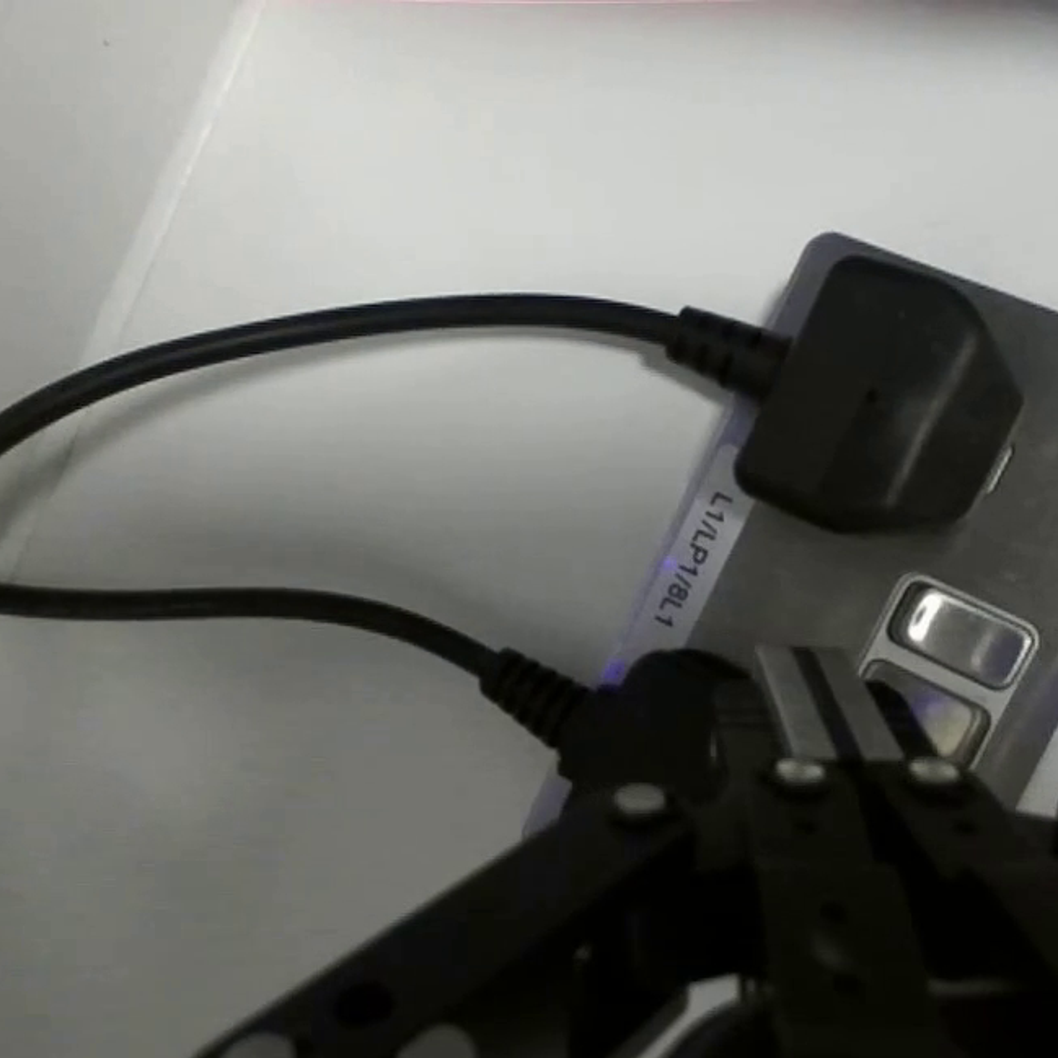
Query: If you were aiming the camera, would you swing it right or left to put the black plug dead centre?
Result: right
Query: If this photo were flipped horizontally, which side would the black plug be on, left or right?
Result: left
